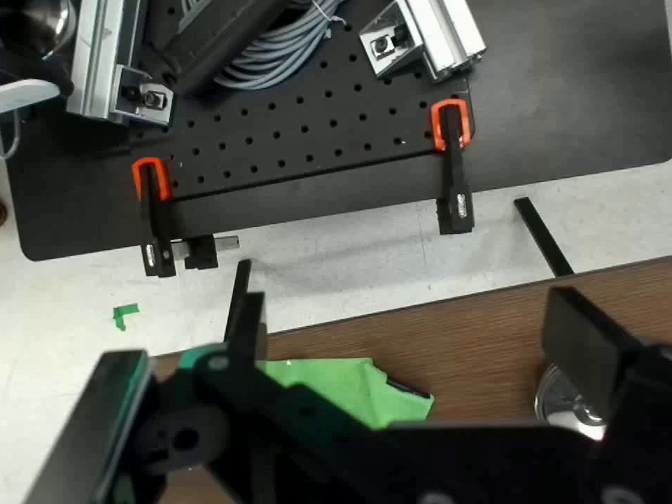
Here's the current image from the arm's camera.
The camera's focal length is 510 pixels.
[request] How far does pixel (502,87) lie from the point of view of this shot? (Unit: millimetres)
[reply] Roughly 417 mm
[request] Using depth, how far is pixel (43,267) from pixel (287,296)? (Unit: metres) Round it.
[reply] Roughly 0.70 m
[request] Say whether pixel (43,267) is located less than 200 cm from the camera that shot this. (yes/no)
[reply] Yes
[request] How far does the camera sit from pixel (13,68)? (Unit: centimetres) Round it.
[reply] Roughly 34 cm
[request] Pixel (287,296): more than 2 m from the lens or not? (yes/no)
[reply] No
